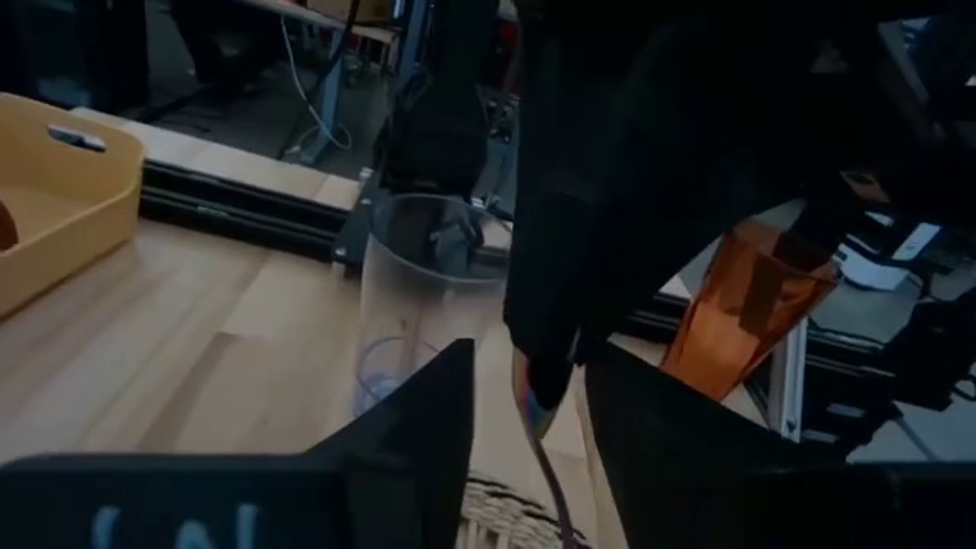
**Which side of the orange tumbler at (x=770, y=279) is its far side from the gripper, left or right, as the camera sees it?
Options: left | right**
right

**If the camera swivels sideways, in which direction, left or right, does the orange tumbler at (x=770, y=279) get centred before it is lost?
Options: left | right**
right

